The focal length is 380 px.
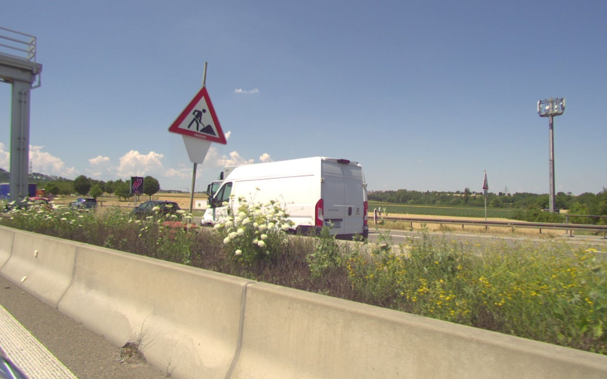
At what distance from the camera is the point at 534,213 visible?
72926 mm

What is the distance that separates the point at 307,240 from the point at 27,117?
12729mm

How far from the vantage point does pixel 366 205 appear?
26.2 ft

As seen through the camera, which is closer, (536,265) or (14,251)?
(14,251)

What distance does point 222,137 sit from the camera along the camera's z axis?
749 cm

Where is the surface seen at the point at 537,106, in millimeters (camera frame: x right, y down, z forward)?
(47914, -16636, 76091)

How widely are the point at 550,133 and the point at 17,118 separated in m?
85.6

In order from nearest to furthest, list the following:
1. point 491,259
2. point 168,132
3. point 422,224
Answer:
point 422,224, point 168,132, point 491,259

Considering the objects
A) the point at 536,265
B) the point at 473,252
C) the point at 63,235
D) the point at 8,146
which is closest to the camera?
the point at 63,235

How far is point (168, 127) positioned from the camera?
6867 mm

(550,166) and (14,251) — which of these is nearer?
(14,251)

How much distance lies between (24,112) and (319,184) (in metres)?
12.7

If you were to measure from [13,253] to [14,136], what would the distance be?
9.54 meters

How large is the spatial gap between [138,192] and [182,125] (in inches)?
2186

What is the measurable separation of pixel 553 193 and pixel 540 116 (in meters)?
15.6

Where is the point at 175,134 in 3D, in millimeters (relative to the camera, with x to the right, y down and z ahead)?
(-2328, -972, 6957)

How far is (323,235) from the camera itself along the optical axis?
8763 millimetres

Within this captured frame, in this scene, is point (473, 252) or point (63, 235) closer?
point (63, 235)

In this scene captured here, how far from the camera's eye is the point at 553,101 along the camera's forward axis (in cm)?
7510

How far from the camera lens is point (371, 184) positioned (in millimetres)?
8179

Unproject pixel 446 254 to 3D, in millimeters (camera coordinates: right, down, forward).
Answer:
(4198, 1865, 11010)

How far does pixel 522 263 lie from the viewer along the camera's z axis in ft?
31.7

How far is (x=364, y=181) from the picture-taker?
794 cm
